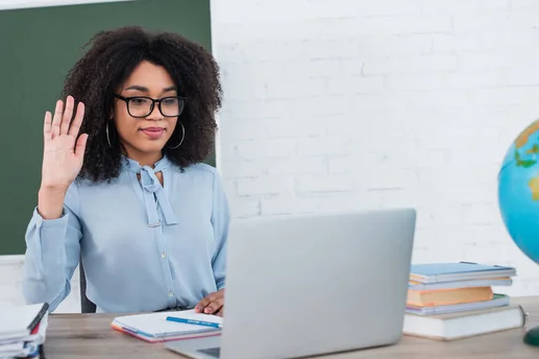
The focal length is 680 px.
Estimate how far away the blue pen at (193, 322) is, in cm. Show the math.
Opposite edges: (166, 318), (221, 326)
Real size across the line of sight: about 9.8 cm
Apparent size = sqrt((221 - 166)^2 + (326 - 318)^2) = 56 px
Depth = focal length * real size / apparent size = 680 * 9.8 / 56 = 119.0 cm
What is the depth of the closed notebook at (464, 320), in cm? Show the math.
Opposite edges: (403, 328), (526, 318)
Real size across the line of sight: about 20.3 cm
Apparent size = sqrt((526 - 403)^2 + (328 - 318)^2) = 123 px
Depth = focal length * real size / apparent size = 680 * 20.3 / 123 = 112.2 cm
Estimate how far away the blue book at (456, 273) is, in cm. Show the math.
Opposite edges: (410, 274), (515, 269)
Real size across the line of sight: about 17.9 cm
Apparent size = sqrt((515 - 410)^2 + (274 - 269)^2) = 105 px
Depth = focal length * real size / apparent size = 680 * 17.9 / 105 = 115.9 cm
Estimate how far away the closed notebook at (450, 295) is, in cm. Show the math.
Opposite edges: (407, 299), (493, 295)
Real size across the line of sight: about 14.5 cm
Apparent size = sqrt((493 - 407)^2 + (299 - 295)^2) = 86 px
Depth = focal length * real size / apparent size = 680 * 14.5 / 86 = 114.7 cm
